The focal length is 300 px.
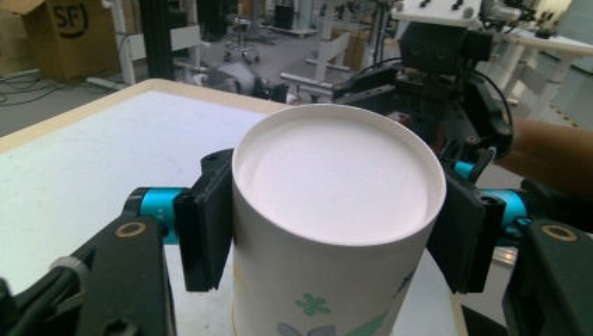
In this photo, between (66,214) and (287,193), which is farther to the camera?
(66,214)

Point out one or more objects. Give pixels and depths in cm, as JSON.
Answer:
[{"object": "cup", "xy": [334, 231], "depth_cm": 7.5}]

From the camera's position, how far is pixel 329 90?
2.610 m

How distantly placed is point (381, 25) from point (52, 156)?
163.3 cm

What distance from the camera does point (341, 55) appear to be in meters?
3.258

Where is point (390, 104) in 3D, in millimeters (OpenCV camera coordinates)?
(74, -50, 237)

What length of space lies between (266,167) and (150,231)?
0.115 ft

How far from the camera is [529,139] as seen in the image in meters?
0.288

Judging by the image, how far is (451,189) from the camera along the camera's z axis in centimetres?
8.6

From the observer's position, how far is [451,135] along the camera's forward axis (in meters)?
0.203

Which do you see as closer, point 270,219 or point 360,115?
point 270,219

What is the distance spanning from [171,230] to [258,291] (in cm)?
3.0

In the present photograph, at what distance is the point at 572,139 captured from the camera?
0.924 ft

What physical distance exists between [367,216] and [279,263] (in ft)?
0.084

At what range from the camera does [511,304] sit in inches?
2.79

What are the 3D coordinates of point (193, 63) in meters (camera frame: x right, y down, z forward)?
(-0.914, -0.923, 2.686)

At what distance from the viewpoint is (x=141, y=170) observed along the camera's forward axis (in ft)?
1.180

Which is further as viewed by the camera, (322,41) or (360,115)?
(322,41)
